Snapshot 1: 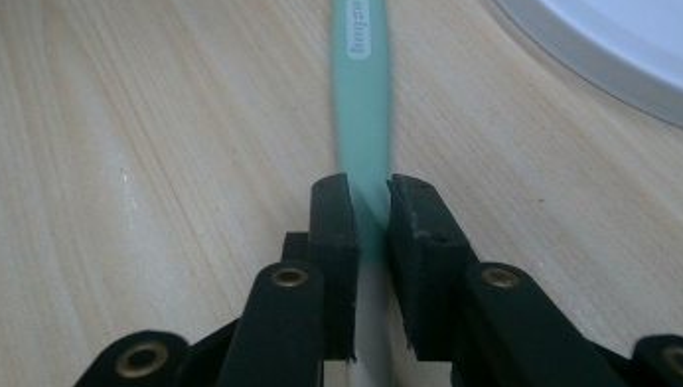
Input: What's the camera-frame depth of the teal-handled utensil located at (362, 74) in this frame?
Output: 4.3 inches
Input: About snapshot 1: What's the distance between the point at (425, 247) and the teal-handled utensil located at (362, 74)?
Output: 2.2 inches
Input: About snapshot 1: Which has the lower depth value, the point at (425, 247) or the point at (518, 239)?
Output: the point at (425, 247)
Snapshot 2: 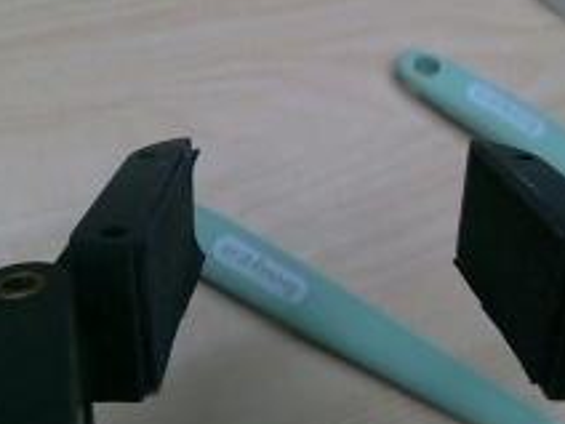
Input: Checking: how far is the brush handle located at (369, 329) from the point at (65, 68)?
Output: 4.4 inches
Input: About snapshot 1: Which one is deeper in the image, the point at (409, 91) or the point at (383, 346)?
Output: the point at (409, 91)
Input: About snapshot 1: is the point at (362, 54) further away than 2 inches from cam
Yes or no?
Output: yes
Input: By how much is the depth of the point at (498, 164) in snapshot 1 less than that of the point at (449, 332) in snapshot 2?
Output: 0.8 inches
